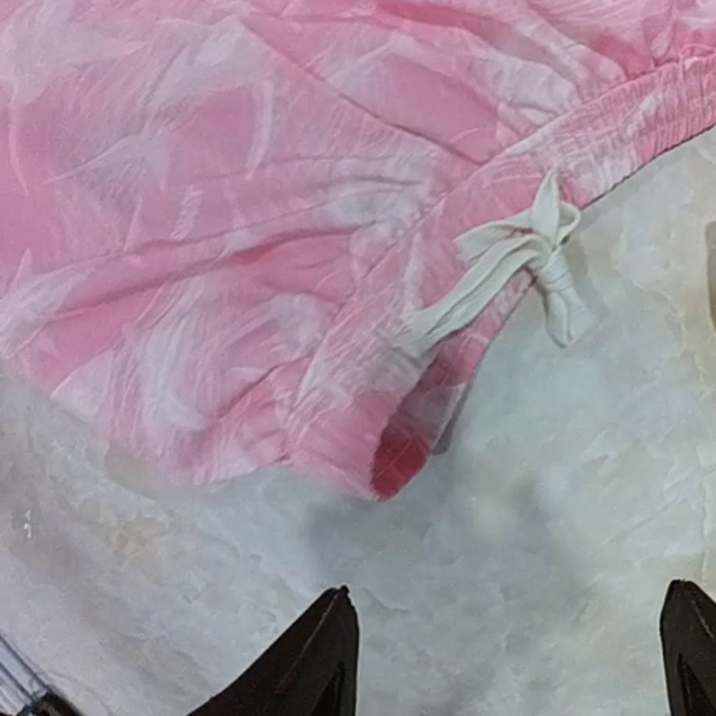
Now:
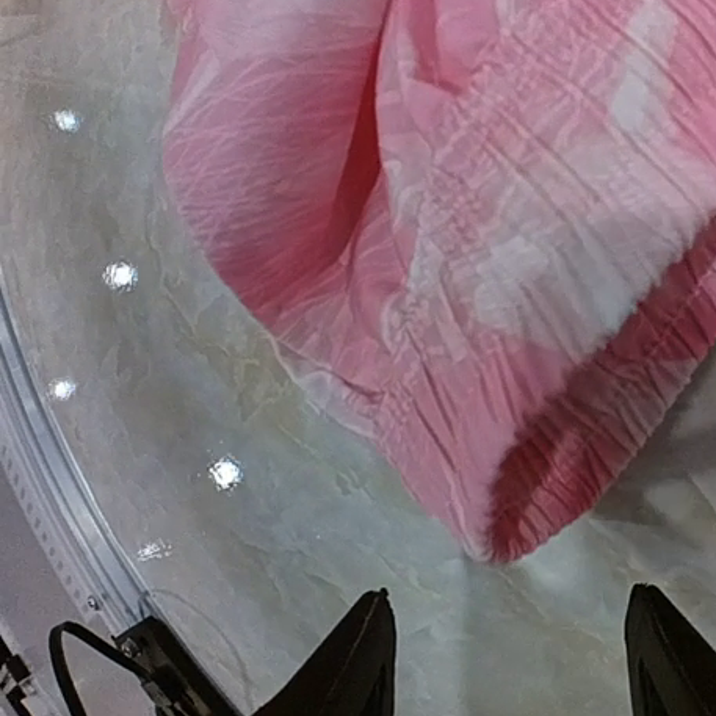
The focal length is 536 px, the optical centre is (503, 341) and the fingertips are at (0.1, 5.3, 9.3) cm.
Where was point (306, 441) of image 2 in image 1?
[164, 576]
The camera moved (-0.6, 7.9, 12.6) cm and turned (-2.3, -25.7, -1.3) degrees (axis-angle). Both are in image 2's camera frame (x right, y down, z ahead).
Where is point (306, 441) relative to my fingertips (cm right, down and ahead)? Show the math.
Same point in image 1: (164, 576)
Lens distortion: too large to triangulate
Depth ≈ 15.7 cm
Right of the camera ≈ -6.1 cm
Down from the camera ≈ 3.1 cm
From the fingertips = (right, down, depth) - fingertips = (-6.1, 3.1, 15.7) - (0.1, 5.3, 9.3) = (-6.2, -2.2, 6.4) cm
Would the fingertips close on that exact spot? no
